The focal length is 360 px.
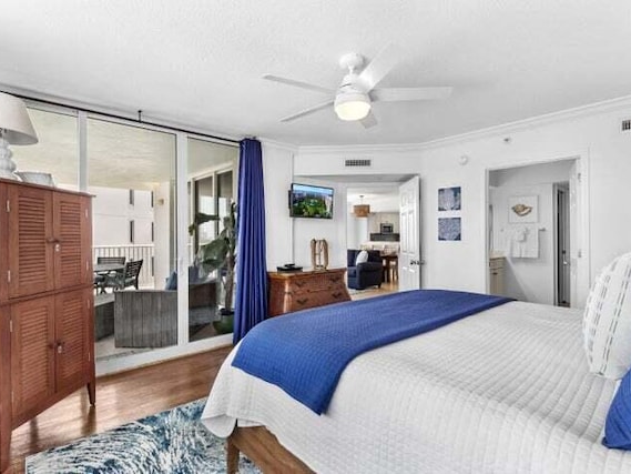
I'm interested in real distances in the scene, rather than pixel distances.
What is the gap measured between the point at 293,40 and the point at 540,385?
209cm

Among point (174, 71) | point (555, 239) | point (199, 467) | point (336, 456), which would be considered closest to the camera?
point (336, 456)

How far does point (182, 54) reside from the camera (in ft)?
7.50

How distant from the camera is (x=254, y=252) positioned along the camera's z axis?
4036 millimetres

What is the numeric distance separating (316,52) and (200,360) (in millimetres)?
2952

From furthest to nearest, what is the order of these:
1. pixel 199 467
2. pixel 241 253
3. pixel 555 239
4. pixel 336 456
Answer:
pixel 555 239, pixel 241 253, pixel 199 467, pixel 336 456

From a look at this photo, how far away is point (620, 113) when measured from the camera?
3.25m

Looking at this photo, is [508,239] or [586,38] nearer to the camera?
[586,38]

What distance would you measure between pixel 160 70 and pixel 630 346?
291 centimetres

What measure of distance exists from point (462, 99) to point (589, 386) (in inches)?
101

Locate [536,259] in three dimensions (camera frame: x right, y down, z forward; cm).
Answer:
(328, 33, 552)

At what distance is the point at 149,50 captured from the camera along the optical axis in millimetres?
2220

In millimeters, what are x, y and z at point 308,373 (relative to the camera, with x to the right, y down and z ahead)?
(-29, 560, 1486)

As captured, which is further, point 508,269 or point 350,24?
point 508,269

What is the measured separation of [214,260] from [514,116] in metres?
3.43

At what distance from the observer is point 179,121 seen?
361 cm

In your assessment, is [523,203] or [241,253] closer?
[241,253]

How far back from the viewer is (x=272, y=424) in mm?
1618

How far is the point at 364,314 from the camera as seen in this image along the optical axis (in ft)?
6.95

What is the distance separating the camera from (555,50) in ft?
7.62

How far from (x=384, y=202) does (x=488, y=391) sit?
1049cm

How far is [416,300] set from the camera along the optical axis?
256cm

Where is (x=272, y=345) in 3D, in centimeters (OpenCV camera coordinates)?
(-21, 52, 172)
